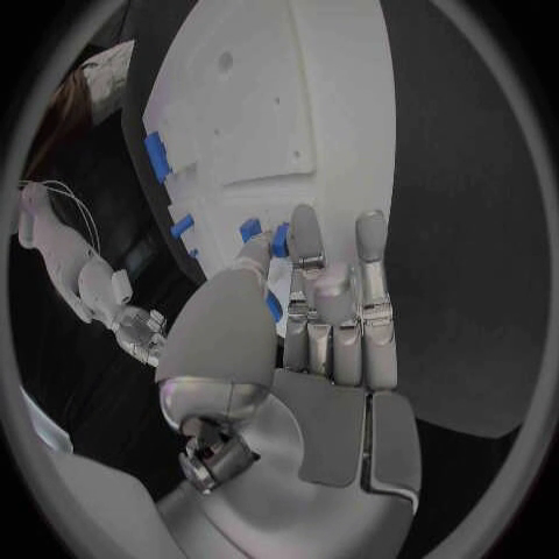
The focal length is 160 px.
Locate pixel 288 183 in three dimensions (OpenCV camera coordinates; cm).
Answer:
(0.4, -6.0, 11.5)

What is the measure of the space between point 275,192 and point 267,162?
0.023 m

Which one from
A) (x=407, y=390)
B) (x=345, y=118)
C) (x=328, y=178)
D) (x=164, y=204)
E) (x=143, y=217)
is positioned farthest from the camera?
(x=143, y=217)

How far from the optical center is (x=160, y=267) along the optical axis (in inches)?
41.78

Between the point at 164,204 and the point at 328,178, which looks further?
the point at 164,204

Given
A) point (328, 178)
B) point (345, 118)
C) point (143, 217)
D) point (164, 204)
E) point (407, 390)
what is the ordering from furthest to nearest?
point (143, 217)
point (164, 204)
point (407, 390)
point (328, 178)
point (345, 118)

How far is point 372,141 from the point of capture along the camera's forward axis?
6.9 cm

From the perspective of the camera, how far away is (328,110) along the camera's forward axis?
0.234 ft

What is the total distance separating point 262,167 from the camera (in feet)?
0.361

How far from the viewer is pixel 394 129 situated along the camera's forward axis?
58mm

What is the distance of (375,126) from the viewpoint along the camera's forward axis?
0.063 meters

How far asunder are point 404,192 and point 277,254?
93mm

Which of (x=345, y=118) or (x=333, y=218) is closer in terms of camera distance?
(x=345, y=118)

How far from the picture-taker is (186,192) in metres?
0.213

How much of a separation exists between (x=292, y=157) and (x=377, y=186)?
0.187 feet

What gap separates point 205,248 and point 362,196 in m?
0.248

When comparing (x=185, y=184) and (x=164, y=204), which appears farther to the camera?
(x=164, y=204)

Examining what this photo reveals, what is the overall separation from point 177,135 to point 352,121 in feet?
0.621

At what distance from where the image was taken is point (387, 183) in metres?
0.077

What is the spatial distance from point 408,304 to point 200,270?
17.68 inches

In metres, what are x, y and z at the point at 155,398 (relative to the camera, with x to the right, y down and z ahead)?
(-0.703, 0.529, 0.606)

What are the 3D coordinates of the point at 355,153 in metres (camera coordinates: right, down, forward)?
(0.044, -0.061, 0.078)

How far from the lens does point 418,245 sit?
83mm
